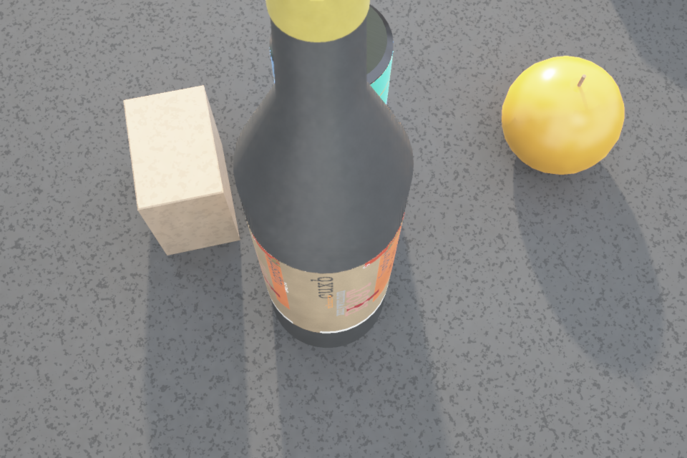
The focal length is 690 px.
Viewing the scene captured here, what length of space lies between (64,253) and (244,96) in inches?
6.76

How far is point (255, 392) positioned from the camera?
43.6 cm

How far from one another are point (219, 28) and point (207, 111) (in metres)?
0.15

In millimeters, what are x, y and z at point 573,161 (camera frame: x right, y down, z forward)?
(151, -44, 451)

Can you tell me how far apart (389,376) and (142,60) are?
30.4 centimetres

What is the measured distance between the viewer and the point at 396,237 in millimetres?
326

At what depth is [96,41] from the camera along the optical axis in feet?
1.76

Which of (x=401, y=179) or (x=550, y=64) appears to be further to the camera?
(x=550, y=64)

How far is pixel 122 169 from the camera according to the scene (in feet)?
1.62

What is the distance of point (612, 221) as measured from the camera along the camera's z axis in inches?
19.03

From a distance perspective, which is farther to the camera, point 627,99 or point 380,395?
point 627,99

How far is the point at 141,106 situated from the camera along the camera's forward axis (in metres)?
0.42

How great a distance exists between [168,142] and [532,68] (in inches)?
9.55

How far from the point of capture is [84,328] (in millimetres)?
450

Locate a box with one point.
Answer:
(180,170)

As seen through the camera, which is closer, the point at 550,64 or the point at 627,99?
the point at 550,64

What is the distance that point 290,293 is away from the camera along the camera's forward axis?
35.2 centimetres

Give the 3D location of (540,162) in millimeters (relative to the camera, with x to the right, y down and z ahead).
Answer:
(132, -44, 460)
